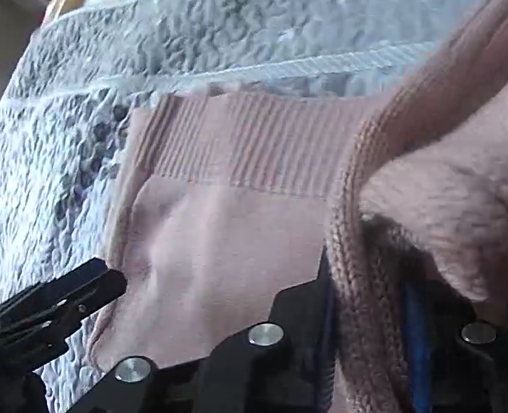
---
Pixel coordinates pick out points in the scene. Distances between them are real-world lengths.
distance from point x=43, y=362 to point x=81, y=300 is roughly 5.1 centimeters
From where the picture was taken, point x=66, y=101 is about 58.2 centimeters away.
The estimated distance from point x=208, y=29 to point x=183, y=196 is 18.9 centimeters.
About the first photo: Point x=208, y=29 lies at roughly 43.0 centimeters from the camera.
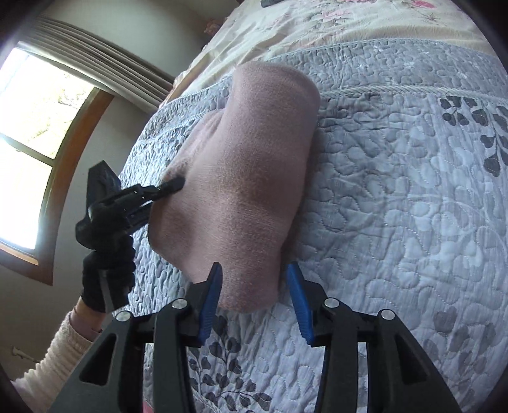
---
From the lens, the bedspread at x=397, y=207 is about 13.9 centimeters away.
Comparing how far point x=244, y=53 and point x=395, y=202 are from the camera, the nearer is point x=395, y=202.
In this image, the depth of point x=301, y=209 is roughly 20.3 centimeters.
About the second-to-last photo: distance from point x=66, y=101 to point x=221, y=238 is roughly 40.9 centimeters
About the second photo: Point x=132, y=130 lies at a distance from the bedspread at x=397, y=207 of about 147.5 centimeters.
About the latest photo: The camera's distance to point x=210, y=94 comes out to 41.6 centimeters.
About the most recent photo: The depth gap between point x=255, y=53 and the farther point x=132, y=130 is 68.1 centimeters.
